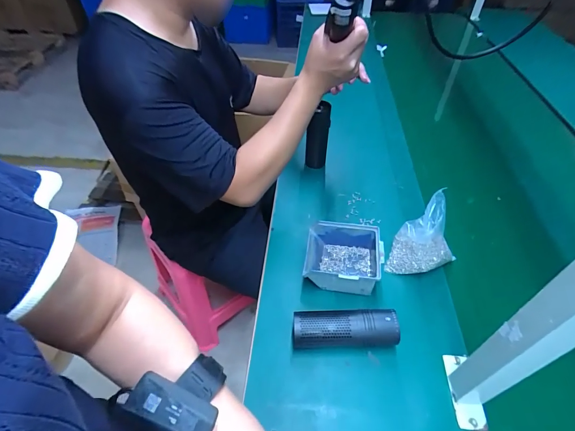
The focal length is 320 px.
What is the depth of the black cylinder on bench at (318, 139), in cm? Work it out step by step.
Endpoints: (322, 100), (313, 169)
True size ≈ 17.0 cm
Size in the image = √((322 - 313)² + (169 - 100)²) = 70 px
Distance from the camera = focal length × true size / size in the image = 320 × 17.0 / 70 = 77.7 cm
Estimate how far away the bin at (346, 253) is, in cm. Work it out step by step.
Endpoints: (305, 258), (380, 258)
True size ≈ 14.1 cm
Size in the image = 380 - 305 = 75 px
Distance from the camera = focal length × true size / size in the image = 320 × 14.1 / 75 = 60.2 cm
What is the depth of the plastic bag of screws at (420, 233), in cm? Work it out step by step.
Endpoints: (437, 190), (437, 268)
True size ≈ 14.3 cm
Size in the image = 268 - 190 = 78 px
Distance from the camera = focal length × true size / size in the image = 320 × 14.3 / 78 = 58.7 cm
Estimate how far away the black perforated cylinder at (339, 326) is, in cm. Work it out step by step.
Endpoints: (292, 330), (399, 327)
True size ≈ 17.2 cm
Size in the image = √((399 - 292)² + (330 - 327)²) = 107 px
Distance from the camera = focal length × true size / size in the image = 320 × 17.2 / 107 = 51.4 cm
